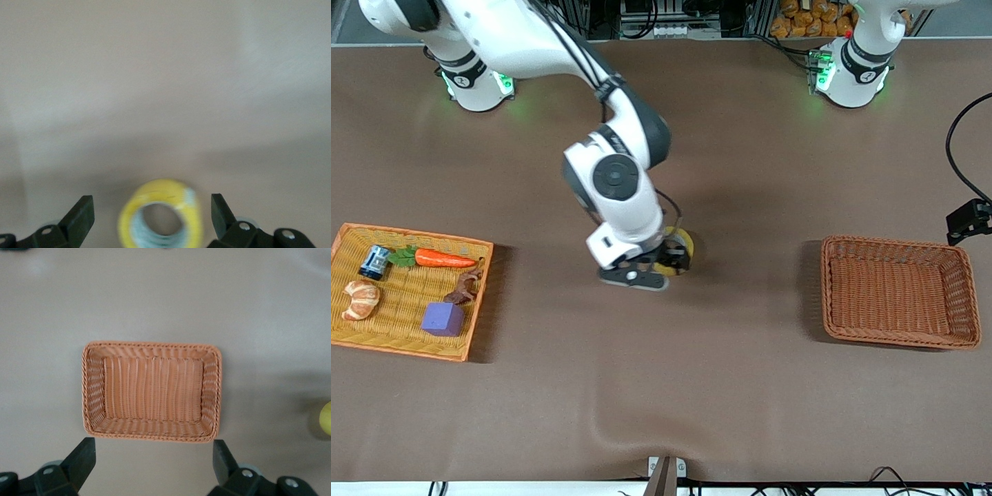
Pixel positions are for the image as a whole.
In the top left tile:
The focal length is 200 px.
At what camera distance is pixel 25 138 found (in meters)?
0.332

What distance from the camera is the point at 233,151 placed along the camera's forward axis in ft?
0.955

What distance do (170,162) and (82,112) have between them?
161 mm

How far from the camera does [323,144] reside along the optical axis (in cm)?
27.3

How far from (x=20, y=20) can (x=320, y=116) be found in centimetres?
47.6

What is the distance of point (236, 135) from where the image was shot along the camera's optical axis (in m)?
0.289

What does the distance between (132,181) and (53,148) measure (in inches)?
5.59

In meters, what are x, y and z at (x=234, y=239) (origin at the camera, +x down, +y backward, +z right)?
(0.054, -0.093, 0.032)

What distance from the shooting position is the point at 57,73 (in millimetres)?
318

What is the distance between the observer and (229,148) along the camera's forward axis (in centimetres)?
29.2

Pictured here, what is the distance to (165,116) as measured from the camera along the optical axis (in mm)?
300

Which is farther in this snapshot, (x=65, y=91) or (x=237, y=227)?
(x=65, y=91)

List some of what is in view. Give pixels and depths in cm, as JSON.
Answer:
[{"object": "tape", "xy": [178, 191], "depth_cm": 27.0}]

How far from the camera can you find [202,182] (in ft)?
0.985

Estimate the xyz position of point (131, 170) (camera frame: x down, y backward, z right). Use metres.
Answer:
(0.073, -0.313, -0.055)

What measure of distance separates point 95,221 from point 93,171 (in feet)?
0.273

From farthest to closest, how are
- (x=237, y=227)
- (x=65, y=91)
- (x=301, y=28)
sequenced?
(x=65, y=91)
(x=301, y=28)
(x=237, y=227)

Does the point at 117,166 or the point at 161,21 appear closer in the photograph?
the point at 161,21
